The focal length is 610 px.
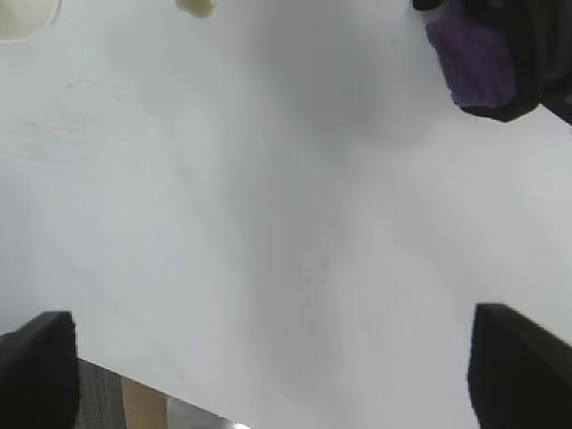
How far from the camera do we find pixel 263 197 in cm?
35.2

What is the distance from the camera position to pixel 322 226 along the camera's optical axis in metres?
0.34

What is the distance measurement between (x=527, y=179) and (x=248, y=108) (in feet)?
0.49

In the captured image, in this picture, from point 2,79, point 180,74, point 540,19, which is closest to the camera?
point 540,19

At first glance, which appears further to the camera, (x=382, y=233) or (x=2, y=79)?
(x=2, y=79)

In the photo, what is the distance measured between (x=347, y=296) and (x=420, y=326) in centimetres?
4.2

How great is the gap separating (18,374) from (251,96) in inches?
10.24

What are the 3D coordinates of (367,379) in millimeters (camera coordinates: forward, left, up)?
(354, -46, -93)

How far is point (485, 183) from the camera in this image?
29.3 centimetres

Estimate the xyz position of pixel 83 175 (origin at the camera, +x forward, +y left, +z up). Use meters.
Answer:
(0.414, 0.139, 0.027)

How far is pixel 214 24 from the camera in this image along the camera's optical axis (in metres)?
0.34

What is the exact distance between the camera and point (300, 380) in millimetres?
376

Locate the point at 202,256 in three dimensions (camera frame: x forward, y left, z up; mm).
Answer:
(384, 52, -26)

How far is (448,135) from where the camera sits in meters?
0.29

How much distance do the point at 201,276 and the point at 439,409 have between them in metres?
0.16

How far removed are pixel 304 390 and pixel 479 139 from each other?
0.18m

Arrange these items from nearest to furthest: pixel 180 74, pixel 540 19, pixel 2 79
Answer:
pixel 540 19 < pixel 180 74 < pixel 2 79

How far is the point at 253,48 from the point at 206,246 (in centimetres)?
12.6

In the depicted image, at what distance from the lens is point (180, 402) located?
0.44 m

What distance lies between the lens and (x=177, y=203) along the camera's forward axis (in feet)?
1.25

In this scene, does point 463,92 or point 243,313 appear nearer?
point 463,92

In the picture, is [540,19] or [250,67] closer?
[540,19]

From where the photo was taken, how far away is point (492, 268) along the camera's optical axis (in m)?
0.30
